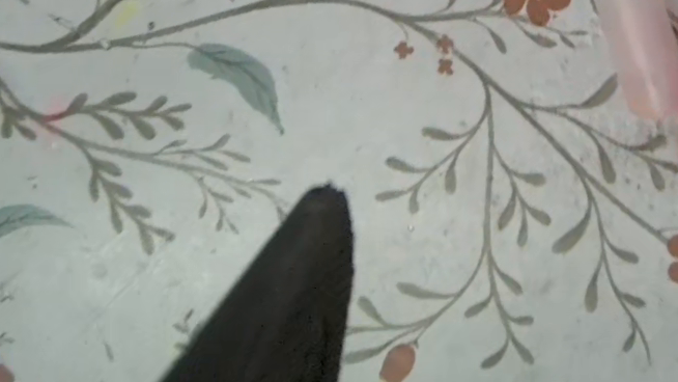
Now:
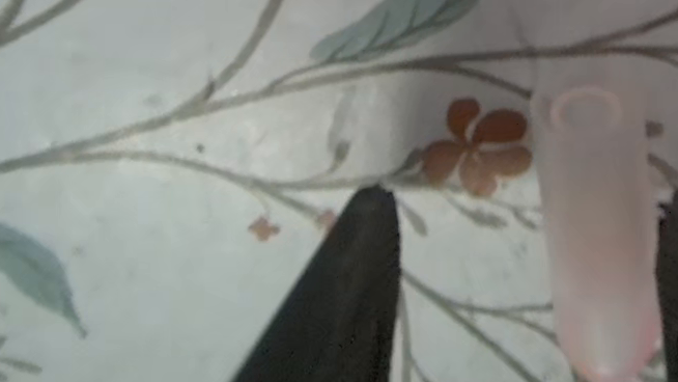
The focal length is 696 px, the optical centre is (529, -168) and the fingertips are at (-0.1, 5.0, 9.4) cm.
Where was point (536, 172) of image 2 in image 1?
[574, 6]
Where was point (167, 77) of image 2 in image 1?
out of view
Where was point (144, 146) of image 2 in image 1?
out of view
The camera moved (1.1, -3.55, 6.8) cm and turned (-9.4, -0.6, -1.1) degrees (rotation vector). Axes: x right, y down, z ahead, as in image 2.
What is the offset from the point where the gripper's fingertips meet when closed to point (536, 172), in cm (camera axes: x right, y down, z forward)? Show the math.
Match in image 1: (574, 6)
Lens distortion: small
Corrected for the turn = (574, 6) rotated by (9.4, 0.6, 1.1) degrees = (578, -111)
Shift in y = -111 − 172 = -283 px
Pixels from centre = -111 − (-168) = 57 px
Depth = (focal length × move down − pixels from centre × move ahead) ÷ shift = (696 × (-3.55) − 57 × 6.8) ÷ (-283) = (-2470.8 − 387.6) ÷ (-283) = -2858.4 ÷ (-283) = 10.1 cm
Right of the camera ≈ 0.1 cm
Down from the camera ≈ 4.6 cm
From the fingertips = (right, down, depth) − fingertips = (0.1, 4.6, 10.1) − (-0.1, 5.0, 9.4) = (0.2, -0.4, 0.7) cm
Between the fingers? maybe
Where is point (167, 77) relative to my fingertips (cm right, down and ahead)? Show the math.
Match in image 1: out of view, so can't triangulate
Estimated depth ≈ 9.9 cm
Right of the camera ≈ -5.2 cm
Down from the camera ≈ 3.3 cm
From the fingertips = (right, down, depth) − fingertips = (-5.2, 3.3, 9.9) − (-0.1, 5.0, 9.4) = (-5.1, -1.7, 0.5) cm
Between the fingers? no
